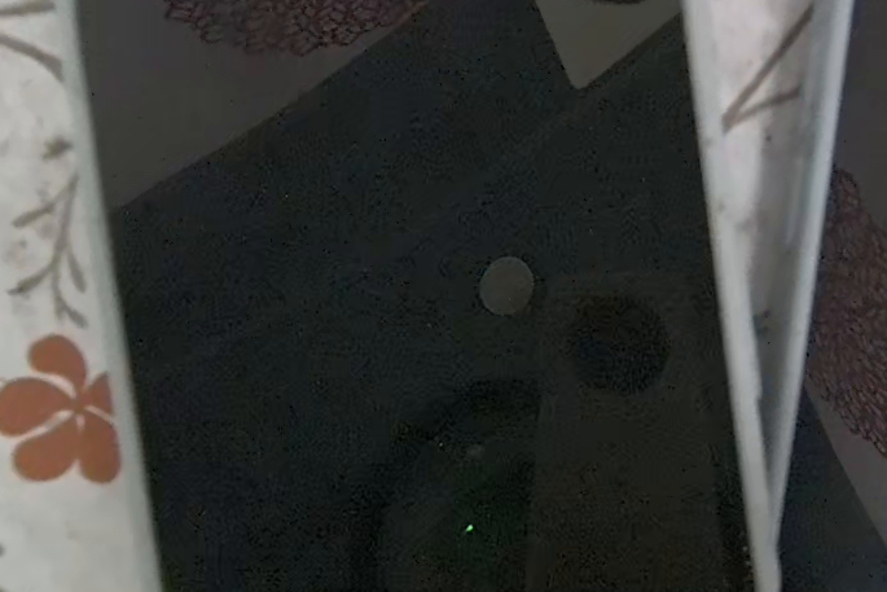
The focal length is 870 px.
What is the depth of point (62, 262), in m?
0.11
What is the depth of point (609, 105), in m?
0.10
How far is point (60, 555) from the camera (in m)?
0.11
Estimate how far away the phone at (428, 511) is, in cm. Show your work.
Physical size: about 7.2 cm
Edge pixels: (155, 549), (761, 466)
Apparent size = sqrt((761 - 155)^2 + (549 - 466)^2) = 612 px
Distance from the camera = focal length * physical size / apparent size = 870 * 7.2 / 612 = 10.2 cm
